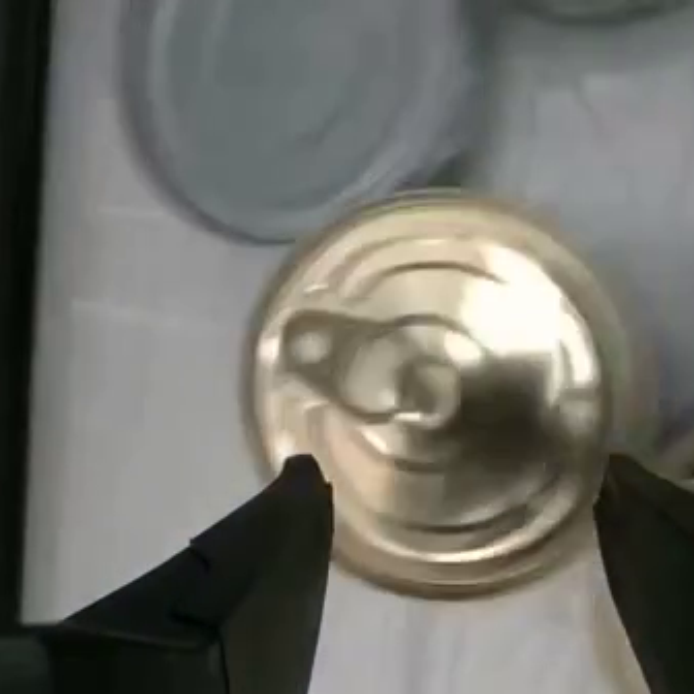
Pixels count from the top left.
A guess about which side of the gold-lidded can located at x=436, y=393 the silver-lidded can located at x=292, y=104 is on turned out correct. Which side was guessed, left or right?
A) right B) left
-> B) left
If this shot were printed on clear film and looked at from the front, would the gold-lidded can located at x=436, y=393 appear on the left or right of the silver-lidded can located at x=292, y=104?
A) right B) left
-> A) right
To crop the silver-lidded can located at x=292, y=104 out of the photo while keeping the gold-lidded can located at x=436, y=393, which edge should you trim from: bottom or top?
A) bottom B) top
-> B) top
